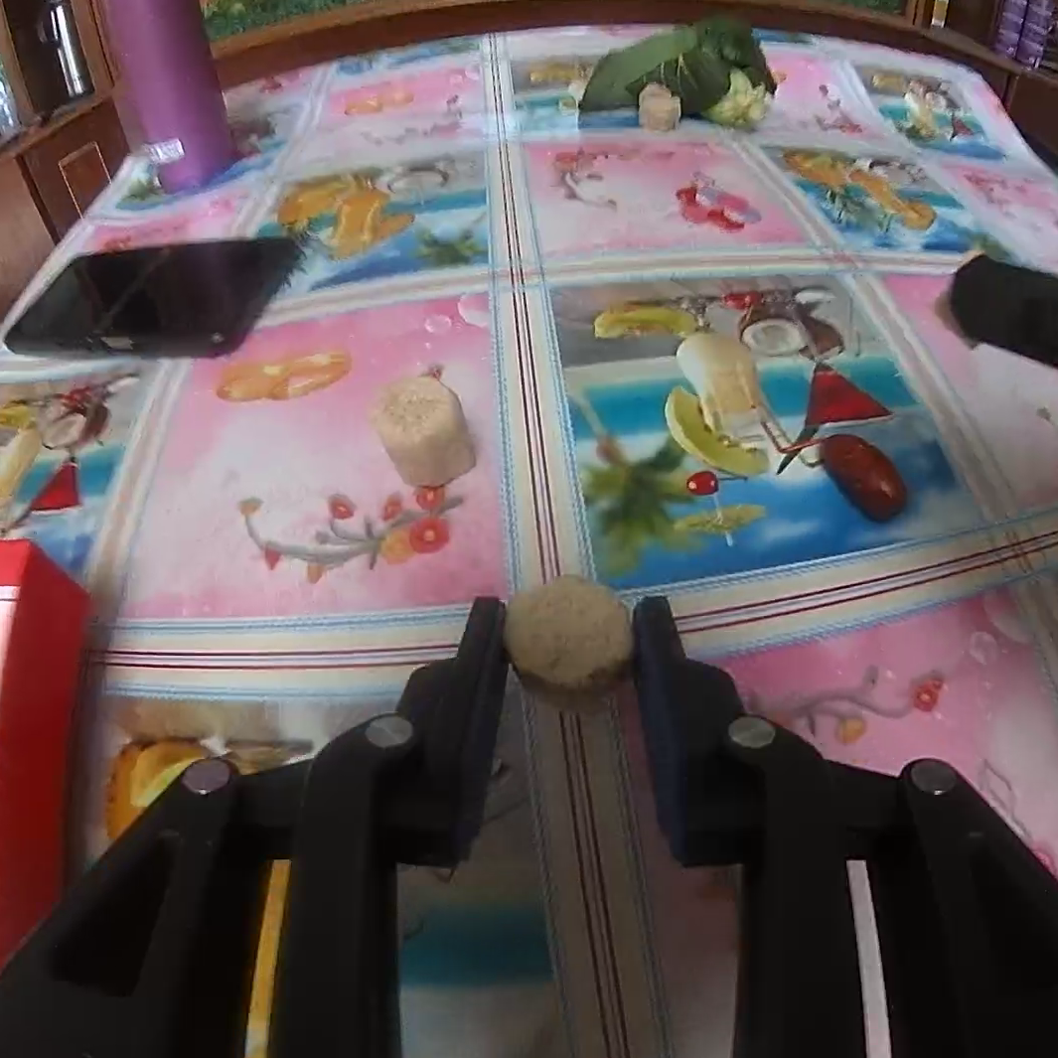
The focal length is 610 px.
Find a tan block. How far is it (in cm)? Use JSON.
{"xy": [421, 432], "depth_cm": 15.6}
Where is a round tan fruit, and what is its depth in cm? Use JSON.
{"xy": [567, 640], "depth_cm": 11.2}
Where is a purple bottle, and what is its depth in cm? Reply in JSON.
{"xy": [164, 42], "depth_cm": 25.4}
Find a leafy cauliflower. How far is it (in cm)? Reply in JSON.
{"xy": [690, 68], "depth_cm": 33.0}
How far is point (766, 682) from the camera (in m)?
0.136
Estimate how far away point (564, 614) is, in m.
0.115
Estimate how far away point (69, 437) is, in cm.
19.2
